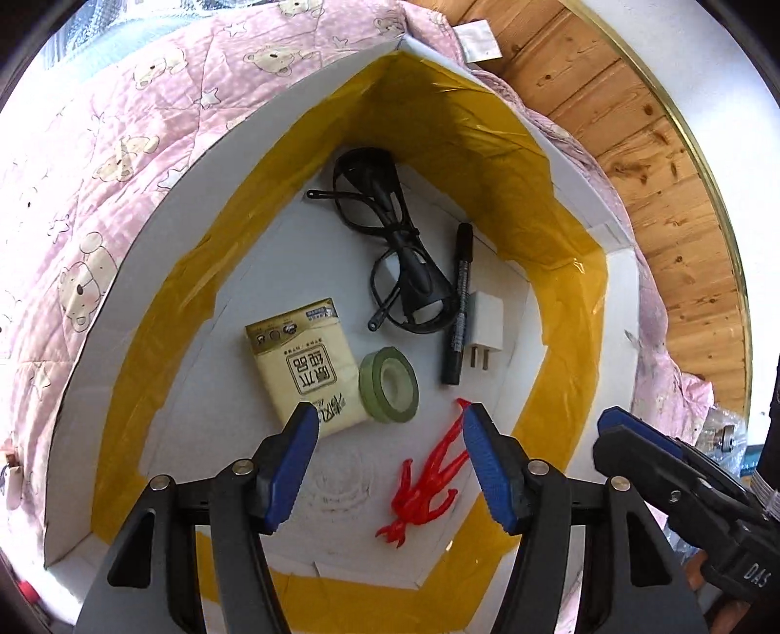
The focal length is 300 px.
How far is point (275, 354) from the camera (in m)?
0.15
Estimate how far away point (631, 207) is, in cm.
31.8
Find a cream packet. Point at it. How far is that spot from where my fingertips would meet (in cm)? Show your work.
Where the fingertips would meet: pixel (389, 408), depth ~ 13.1 cm
Cream packet: pixel (304, 360), depth ~ 16.0 cm
Forward = object depth - fingertip depth = 16.0 - 13.1 = 2.9 cm
Right of the fingertips ~ -4.6 cm
Down from the fingertips ~ -1.8 cm
Total distance = sqrt(forward**2 + right**2 + down**2) = sqrt(2.9**2 + (-4.6)**2 + (-1.8)**2) = 5.7 cm
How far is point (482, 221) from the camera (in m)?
0.24
